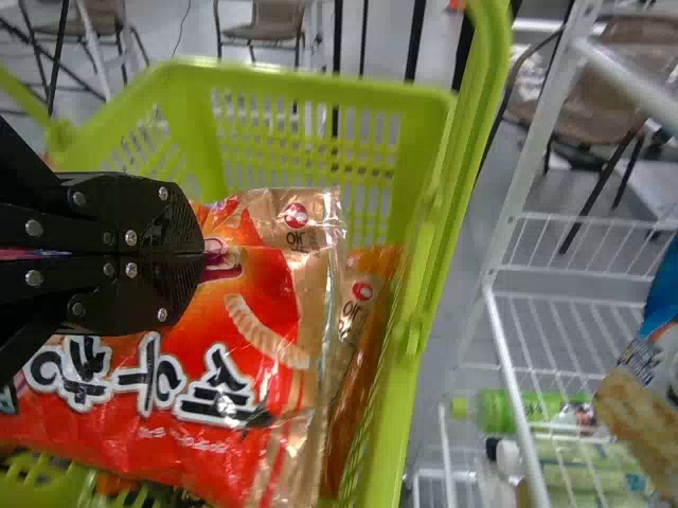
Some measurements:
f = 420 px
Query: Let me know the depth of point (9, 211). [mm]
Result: Approx. 88mm.
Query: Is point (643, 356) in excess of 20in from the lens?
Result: Nope.
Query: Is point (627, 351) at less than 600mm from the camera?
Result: Yep.
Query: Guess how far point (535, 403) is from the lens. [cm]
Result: Approx. 61.8cm.
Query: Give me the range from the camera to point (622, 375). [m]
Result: Approx. 0.373m.
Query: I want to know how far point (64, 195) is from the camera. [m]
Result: Approx. 0.104m.
